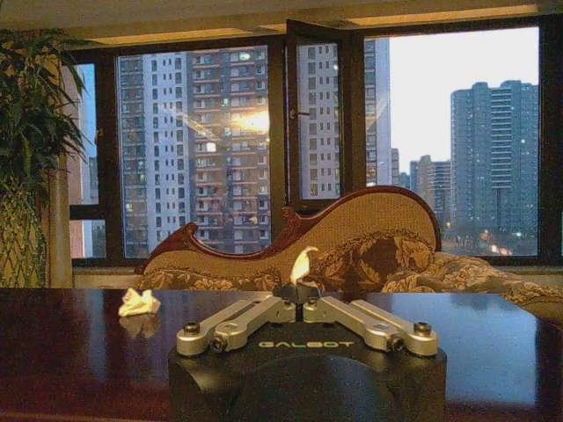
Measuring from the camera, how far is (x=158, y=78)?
2.666m

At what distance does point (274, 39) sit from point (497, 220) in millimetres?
2100

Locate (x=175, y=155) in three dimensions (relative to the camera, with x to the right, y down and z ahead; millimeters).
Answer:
(-812, -447, 2689)

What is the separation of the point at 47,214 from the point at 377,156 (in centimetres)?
242.7

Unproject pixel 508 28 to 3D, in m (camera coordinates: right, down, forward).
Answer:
(1.603, -1.289, 2.412)

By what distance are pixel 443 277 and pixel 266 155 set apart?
1630mm

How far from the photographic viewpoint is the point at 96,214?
2.749m

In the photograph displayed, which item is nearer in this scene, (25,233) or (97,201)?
(25,233)

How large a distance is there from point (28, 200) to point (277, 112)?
5.554 feet

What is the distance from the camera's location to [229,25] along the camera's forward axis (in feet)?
7.933

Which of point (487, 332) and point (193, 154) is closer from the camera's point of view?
point (487, 332)

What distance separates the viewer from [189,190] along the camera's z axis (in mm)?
2694

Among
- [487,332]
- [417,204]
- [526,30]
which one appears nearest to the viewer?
[487,332]

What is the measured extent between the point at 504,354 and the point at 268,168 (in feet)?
7.600

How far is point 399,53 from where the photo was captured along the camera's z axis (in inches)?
97.66

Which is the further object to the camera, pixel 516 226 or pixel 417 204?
pixel 516 226

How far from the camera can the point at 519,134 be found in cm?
243.2

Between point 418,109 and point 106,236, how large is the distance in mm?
2587

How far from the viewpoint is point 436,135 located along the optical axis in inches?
97.76

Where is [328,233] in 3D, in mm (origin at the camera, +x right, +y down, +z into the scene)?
(253, 109, 1792)

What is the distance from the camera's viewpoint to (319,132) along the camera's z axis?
8.256 ft

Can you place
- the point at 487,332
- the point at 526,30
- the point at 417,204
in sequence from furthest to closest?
the point at 526,30
the point at 417,204
the point at 487,332

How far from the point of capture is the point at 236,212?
8.770ft
